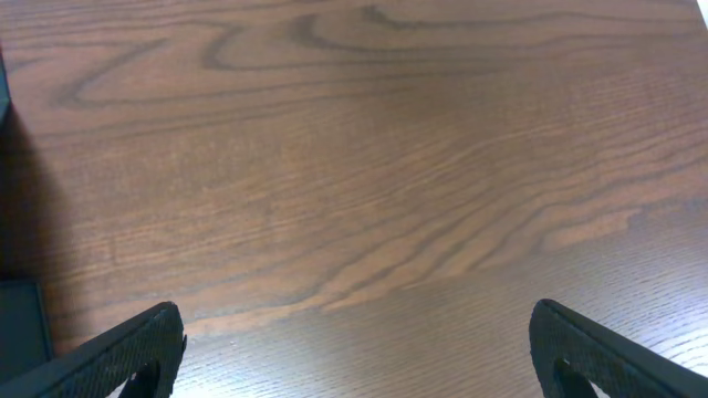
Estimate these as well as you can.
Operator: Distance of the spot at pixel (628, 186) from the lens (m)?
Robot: 0.376 metres from the camera.
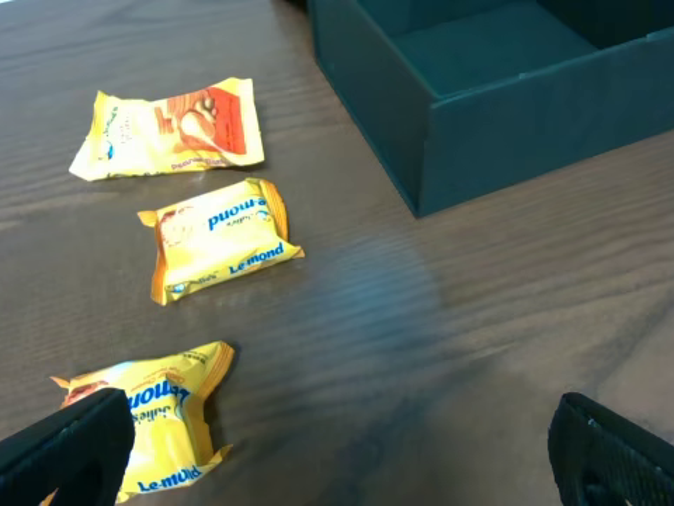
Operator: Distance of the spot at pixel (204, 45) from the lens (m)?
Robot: 0.394 metres from the camera.
